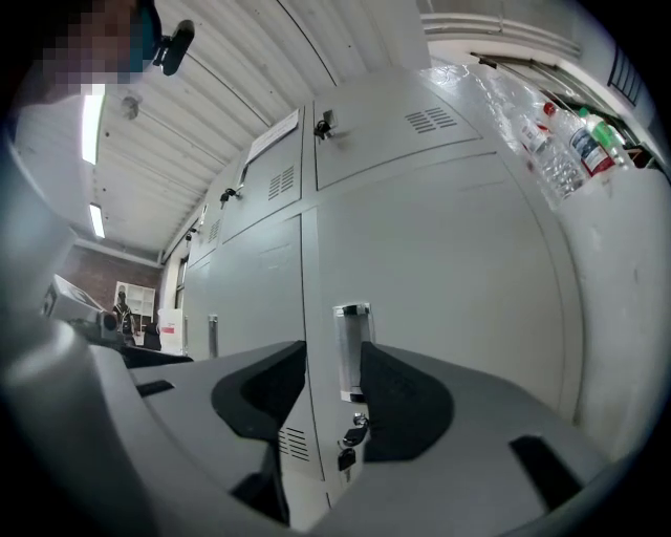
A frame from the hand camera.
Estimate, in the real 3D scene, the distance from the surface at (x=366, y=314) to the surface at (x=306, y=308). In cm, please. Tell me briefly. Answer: 7.8 centimeters
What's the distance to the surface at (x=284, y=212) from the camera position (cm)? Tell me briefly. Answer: Roughly 26.4 centimeters.
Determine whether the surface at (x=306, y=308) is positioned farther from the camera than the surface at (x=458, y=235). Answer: Yes
